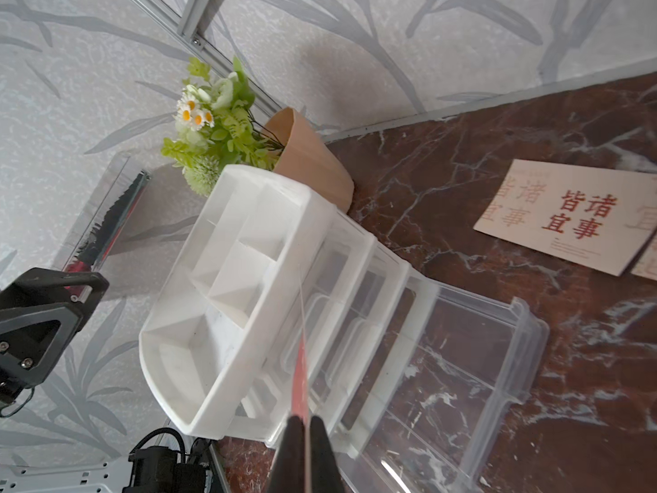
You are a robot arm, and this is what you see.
lens-to-pixel (145,138) distance (millimeters):
687
distance camera to pixel (314,452) (millimeters):
76
pixel (352,252) to pixel (300,57) dist (millimeters):
484
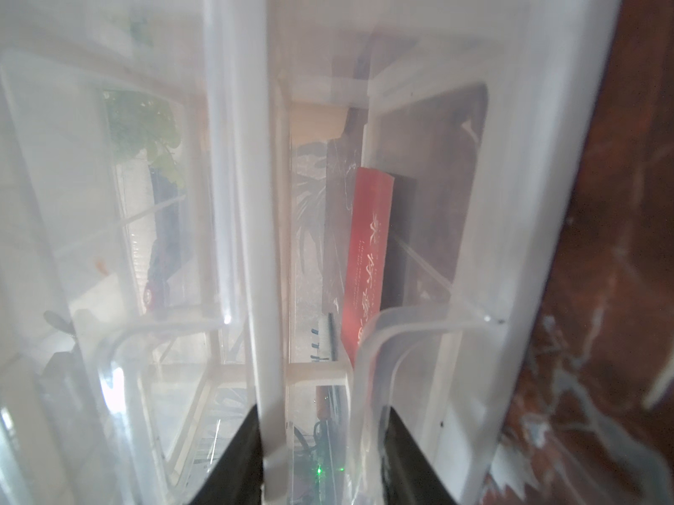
lens-to-pixel (579,391) distance (millimeters):
64
distance camera to pixel (523,306) (millimeters):
75
pixel (279,350) to pixel (523,306) dist (millimeters):
63
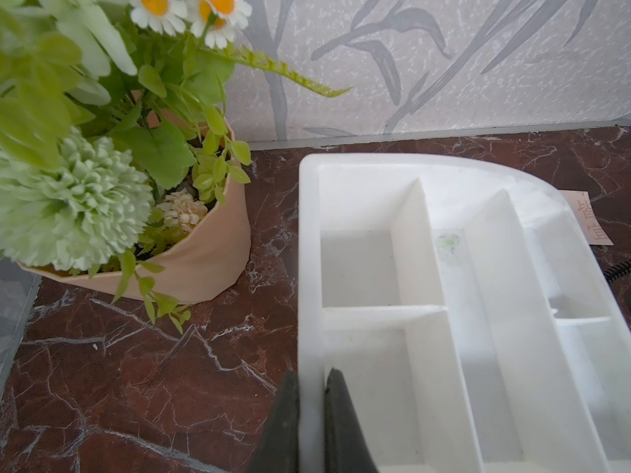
lens-to-pixel (387,116) distance (millimeters):
486
distance camera to pixel (557,17) (millimeters):
372
pixel (315,20) to pixel (340,457) dist (millimeters):
423
